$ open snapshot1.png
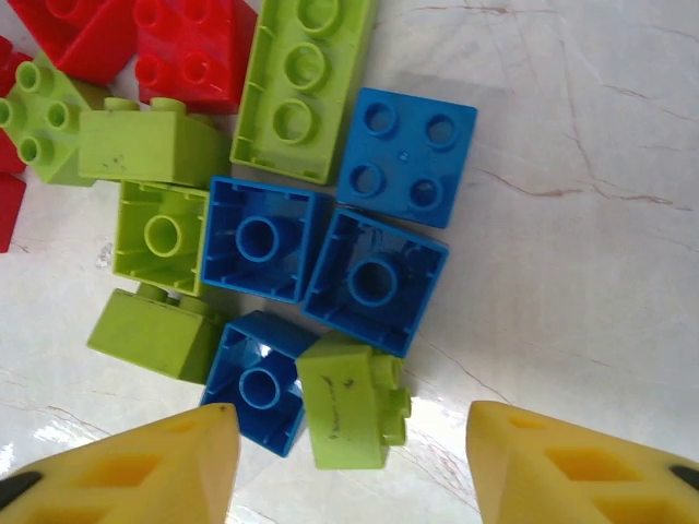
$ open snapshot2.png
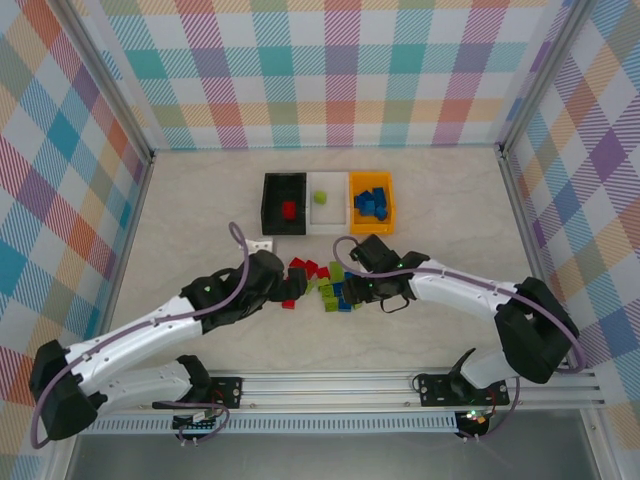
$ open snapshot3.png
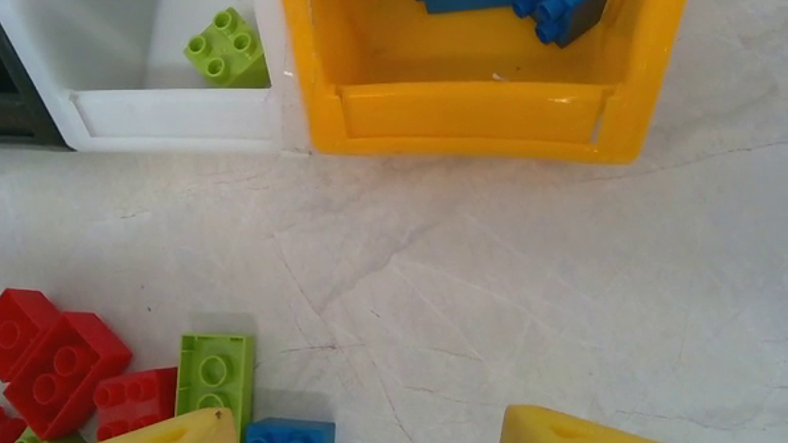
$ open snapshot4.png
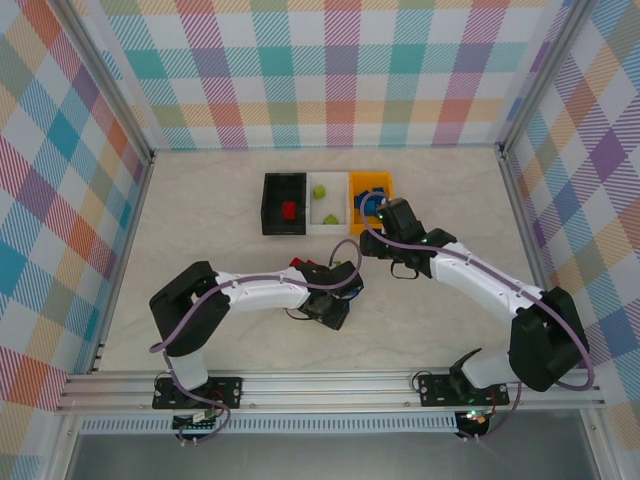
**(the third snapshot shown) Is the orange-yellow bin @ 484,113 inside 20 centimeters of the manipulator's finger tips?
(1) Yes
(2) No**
(1) Yes

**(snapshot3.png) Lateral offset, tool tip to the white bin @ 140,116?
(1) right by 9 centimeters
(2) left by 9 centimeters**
(2) left by 9 centimeters

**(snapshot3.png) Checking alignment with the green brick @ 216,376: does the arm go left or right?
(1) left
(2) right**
(1) left

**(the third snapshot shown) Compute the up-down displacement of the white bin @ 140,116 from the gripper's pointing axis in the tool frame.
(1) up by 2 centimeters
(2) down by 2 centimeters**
(1) up by 2 centimeters

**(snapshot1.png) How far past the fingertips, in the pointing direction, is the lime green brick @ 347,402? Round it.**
2 centimeters

